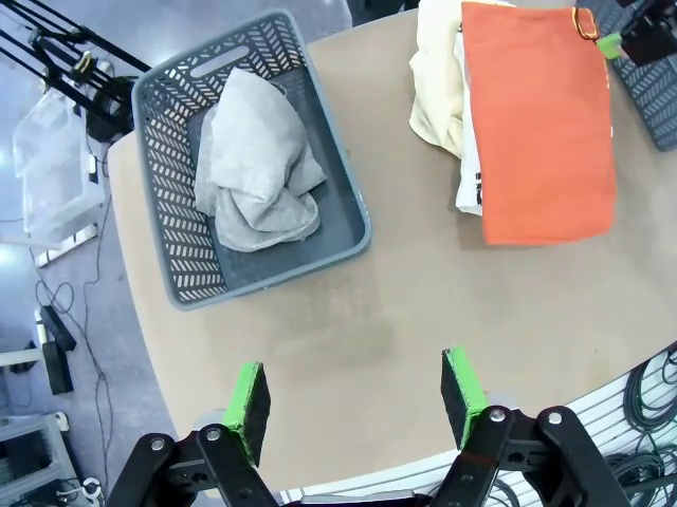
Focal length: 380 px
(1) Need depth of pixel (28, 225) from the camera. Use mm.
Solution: 1520 millimeters
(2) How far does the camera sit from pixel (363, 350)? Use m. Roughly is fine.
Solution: 0.46 meters
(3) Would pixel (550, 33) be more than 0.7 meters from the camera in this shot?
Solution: no
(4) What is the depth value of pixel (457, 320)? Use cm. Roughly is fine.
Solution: 44 centimeters
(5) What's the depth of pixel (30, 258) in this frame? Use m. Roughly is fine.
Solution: 1.67 meters
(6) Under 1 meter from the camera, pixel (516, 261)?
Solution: yes
